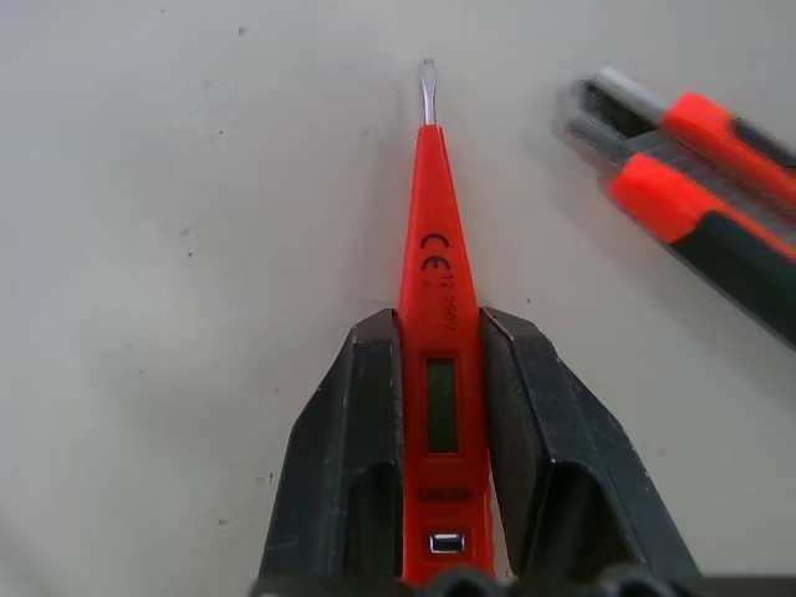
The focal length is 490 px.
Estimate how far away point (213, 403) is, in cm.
10.0
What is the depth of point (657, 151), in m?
0.10
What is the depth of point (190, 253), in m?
0.11
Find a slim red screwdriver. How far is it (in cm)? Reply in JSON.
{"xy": [434, 374], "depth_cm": 8.7}
